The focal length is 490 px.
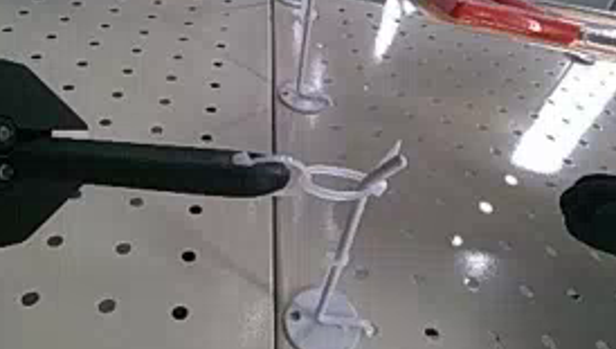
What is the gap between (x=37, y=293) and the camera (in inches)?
7.40

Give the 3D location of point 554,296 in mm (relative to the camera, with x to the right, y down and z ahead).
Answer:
(126, 62, 257)

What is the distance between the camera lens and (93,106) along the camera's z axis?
0.913 ft

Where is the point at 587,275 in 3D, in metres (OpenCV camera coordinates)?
(0.153, 0.055, 0.275)

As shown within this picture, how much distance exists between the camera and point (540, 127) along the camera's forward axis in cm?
38.8

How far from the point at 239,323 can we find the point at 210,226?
0.053m

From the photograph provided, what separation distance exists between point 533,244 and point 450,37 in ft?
0.885

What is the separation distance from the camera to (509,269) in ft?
0.864

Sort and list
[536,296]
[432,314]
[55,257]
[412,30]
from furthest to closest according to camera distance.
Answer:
[412,30]
[536,296]
[432,314]
[55,257]

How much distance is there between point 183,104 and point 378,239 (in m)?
0.146

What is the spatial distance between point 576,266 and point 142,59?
29.8 cm

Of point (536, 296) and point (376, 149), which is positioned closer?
point (536, 296)

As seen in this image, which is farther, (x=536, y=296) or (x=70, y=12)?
(x=70, y=12)

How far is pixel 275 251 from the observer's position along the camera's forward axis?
0.236m

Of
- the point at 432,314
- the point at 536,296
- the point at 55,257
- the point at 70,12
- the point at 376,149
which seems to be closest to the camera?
the point at 55,257

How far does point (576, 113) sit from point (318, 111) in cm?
23.9

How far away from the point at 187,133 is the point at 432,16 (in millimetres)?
166

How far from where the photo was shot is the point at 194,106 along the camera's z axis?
0.303 m

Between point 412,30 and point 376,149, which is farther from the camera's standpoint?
point 412,30

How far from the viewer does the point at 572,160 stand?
361mm

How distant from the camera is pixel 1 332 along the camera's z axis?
0.572ft

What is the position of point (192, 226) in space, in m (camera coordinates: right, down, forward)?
(-0.056, 0.025, 0.232)

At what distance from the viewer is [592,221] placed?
18.2 centimetres
